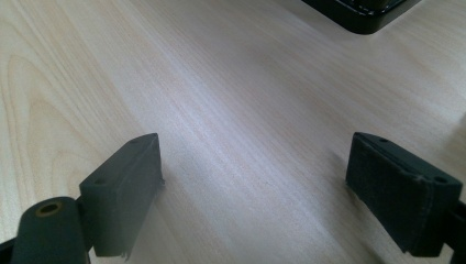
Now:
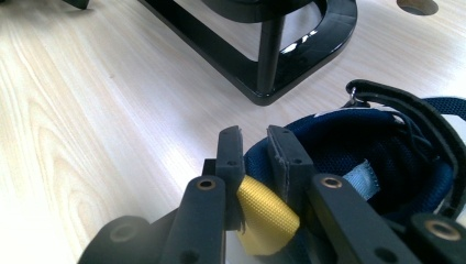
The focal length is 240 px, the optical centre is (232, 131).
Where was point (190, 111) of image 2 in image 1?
[250, 38]
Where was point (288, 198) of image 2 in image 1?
on the gripper
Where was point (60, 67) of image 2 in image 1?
out of view
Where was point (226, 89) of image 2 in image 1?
[302, 11]
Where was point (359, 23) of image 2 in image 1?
out of view
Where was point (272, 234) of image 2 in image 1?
moved
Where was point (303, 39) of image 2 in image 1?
out of view
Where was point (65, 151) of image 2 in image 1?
[50, 90]
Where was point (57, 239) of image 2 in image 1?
hidden
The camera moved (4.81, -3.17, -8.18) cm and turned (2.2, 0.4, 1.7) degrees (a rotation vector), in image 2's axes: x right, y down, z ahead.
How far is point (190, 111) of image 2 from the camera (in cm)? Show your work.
In image 1: (250, 38)
Lens distortion: small
With the camera's turn undone = (250, 38) rotated by (-2.2, -0.4, -1.7) degrees = (245, 48)
Shift in y = 48 - 111 = -63 px
Pixels from centre = 48 - 131 = -83 px
Depth = (focal length · move down - pixels from centre · move ahead) / shift = (240 · (-3.17) - (-83) · (-8.18)) / (-63) = (-760.8 - 678.94) / (-63) = -1439.74 / (-63) = 22.9 cm
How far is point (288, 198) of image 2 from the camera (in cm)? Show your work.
In image 1: it moves with the camera, so can't triangulate
Depth by eye ≈ 7.7 cm
